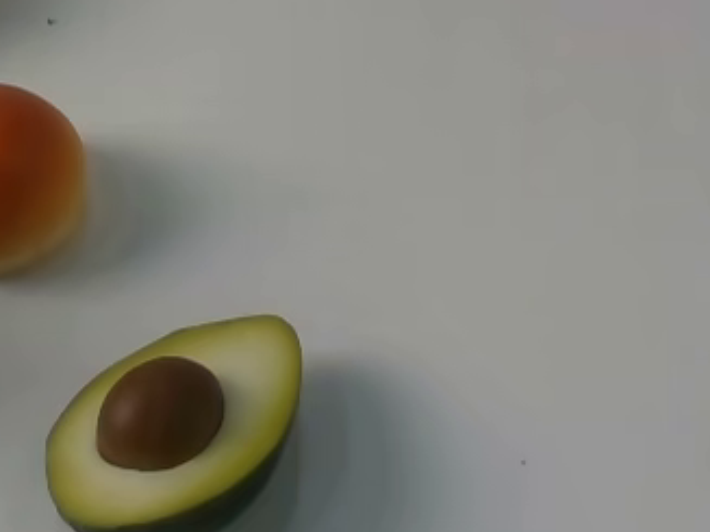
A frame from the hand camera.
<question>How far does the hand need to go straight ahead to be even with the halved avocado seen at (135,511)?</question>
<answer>18.9 cm</answer>
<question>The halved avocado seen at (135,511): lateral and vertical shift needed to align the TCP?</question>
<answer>left 3.6 cm, down 15.8 cm</answer>
